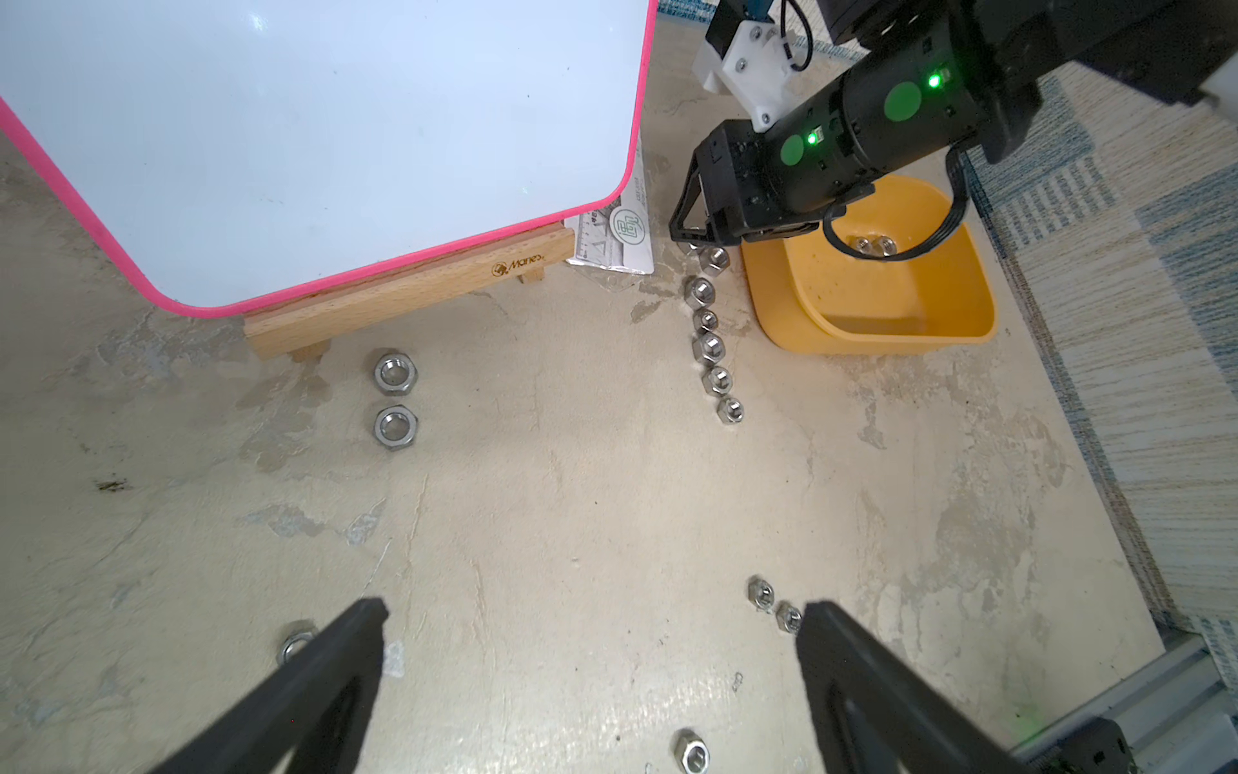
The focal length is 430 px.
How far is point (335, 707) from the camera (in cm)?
8.0
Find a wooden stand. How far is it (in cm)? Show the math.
Location: (298, 326)
Endpoints: (251, 344), (574, 248)
Size in the image = √((574 - 251)² + (344 - 248)²) = 337 px
Real size ≈ 18.2 cm
Distance from the camera = focal length × real size / size in the image = 430 × 18.2 / 337 = 23.2 cm
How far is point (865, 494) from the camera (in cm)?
37.7
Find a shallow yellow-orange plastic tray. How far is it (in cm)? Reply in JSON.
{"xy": [835, 304], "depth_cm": 42.7}
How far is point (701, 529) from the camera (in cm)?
31.8
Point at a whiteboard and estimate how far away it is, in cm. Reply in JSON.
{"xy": [277, 149], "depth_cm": 18.5}
